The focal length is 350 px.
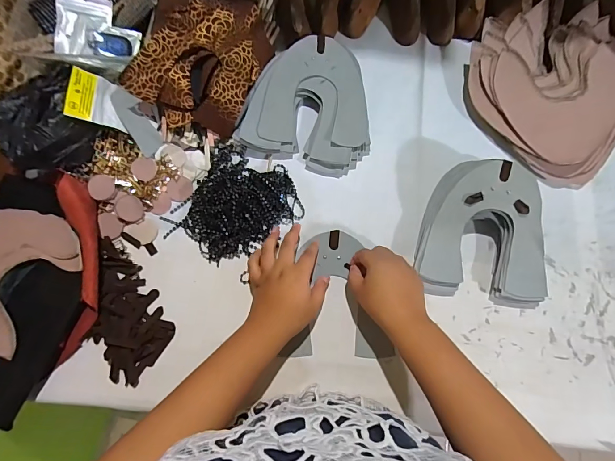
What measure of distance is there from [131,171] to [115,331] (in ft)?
0.702

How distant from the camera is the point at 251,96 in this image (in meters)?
0.500

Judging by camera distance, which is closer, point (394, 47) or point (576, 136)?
point (576, 136)

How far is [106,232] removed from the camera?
0.478m

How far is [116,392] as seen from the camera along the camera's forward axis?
431mm

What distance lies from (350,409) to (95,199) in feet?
1.379

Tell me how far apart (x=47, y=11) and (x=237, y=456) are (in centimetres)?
62.9

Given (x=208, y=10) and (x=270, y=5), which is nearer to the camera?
(x=208, y=10)

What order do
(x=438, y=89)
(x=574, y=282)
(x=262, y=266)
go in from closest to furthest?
(x=262, y=266) → (x=574, y=282) → (x=438, y=89)

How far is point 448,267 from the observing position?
0.447 metres

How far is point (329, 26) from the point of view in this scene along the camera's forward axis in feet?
1.812

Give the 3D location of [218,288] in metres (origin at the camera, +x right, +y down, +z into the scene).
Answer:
(-0.119, 0.078, 0.468)

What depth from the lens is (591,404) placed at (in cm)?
43.0

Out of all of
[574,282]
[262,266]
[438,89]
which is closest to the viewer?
[262,266]

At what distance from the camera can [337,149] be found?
0.495 meters

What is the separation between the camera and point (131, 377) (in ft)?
1.409

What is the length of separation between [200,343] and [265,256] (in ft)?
0.480

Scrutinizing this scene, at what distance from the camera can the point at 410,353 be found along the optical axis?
35.8cm

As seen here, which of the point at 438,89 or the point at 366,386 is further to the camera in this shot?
the point at 438,89

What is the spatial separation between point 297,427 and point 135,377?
0.284 m

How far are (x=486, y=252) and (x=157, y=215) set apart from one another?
0.458 m

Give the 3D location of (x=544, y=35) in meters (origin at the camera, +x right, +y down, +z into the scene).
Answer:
(0.356, -0.293, 0.528)

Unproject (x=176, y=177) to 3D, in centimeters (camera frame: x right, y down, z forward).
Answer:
(-18.5, -7.5, 49.4)
